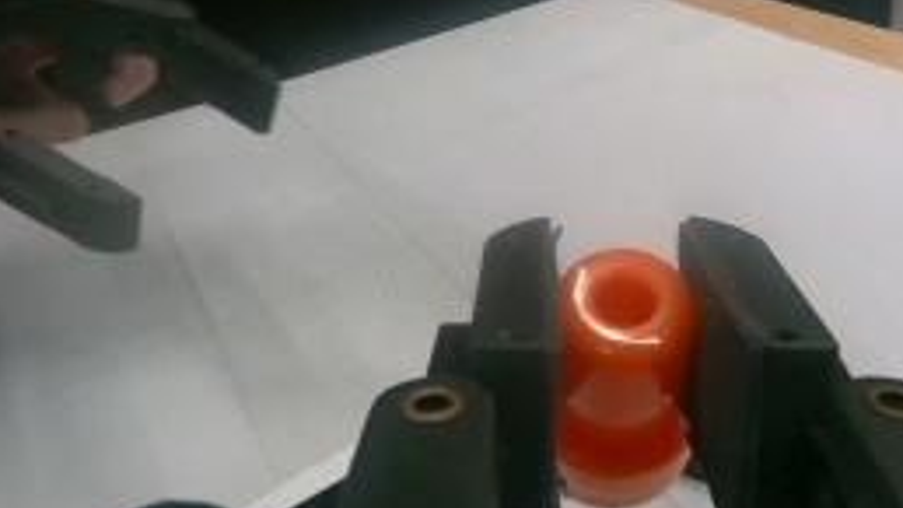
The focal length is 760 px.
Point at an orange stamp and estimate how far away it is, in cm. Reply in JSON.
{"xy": [617, 369], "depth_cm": 8.9}
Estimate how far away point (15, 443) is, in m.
0.265
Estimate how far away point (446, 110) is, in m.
0.459
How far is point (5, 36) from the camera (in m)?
0.245
